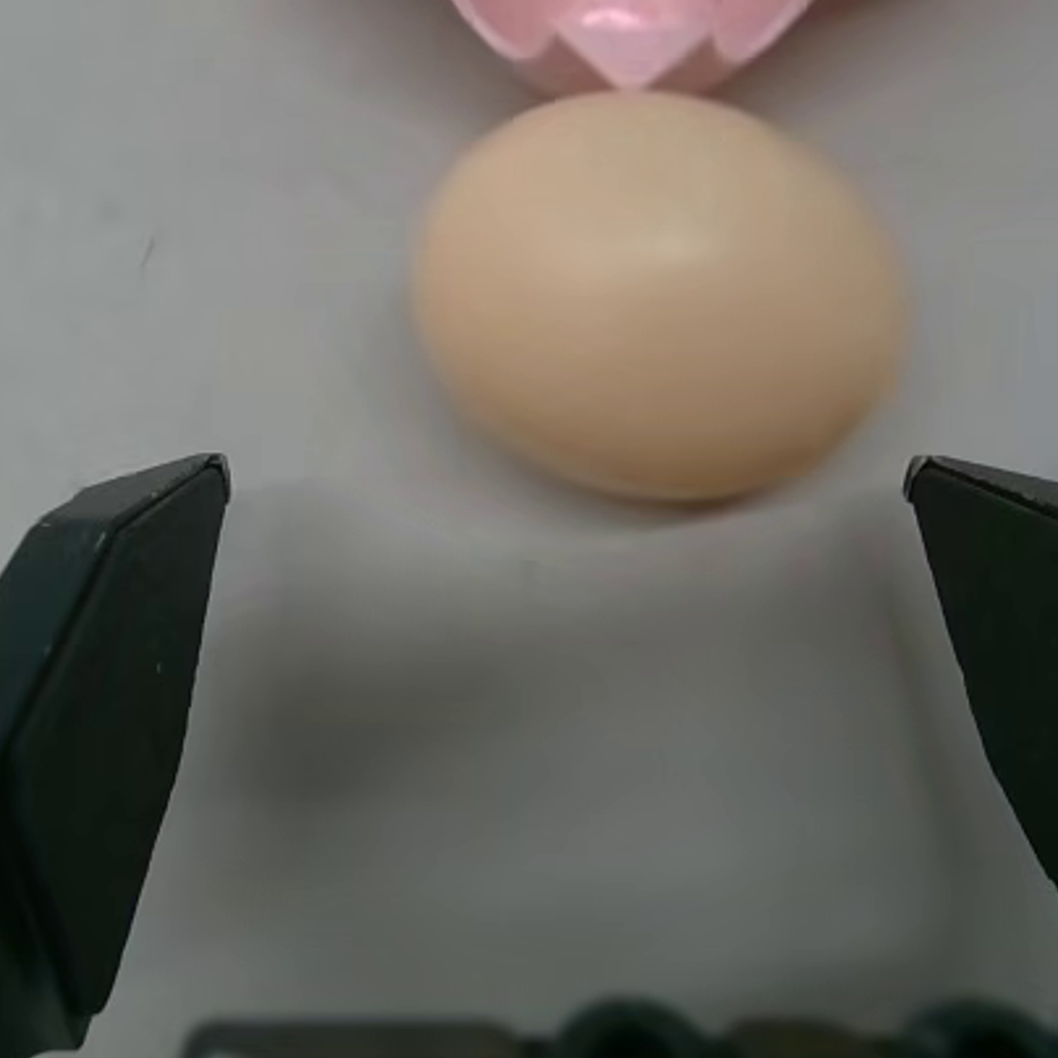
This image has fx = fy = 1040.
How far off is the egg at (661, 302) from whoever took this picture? Estimated at 3.5 inches.
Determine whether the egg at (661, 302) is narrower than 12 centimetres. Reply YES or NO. YES
